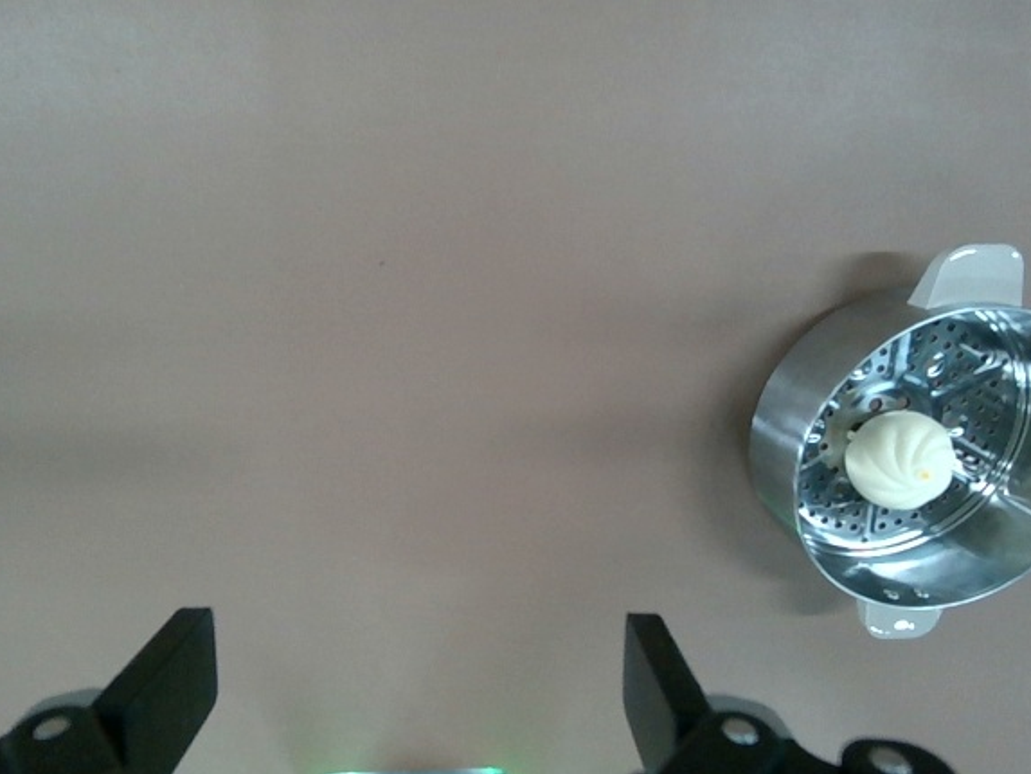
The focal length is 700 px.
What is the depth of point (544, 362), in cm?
53.8
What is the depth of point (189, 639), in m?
0.135
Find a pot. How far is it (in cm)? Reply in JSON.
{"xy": [949, 353], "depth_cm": 54.9}
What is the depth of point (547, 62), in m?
0.472
